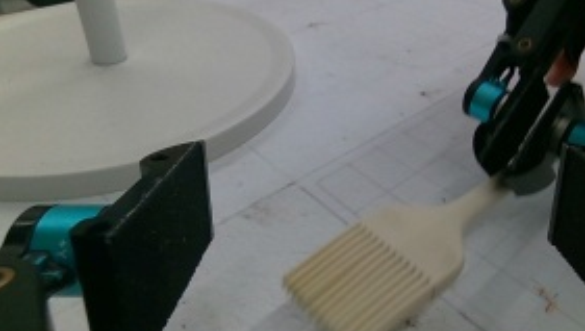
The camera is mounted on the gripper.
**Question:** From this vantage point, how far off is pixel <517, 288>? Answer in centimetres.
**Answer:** 15.3 cm, roughly.

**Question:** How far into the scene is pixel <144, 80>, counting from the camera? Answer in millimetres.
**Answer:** About 249 mm.

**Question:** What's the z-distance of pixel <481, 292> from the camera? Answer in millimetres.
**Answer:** Approximately 152 mm.

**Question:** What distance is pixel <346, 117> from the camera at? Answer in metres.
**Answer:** Around 0.238 m.

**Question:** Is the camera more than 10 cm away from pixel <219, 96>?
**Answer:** yes

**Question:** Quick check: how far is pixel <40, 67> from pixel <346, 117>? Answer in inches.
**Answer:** Approximately 6.7 in.

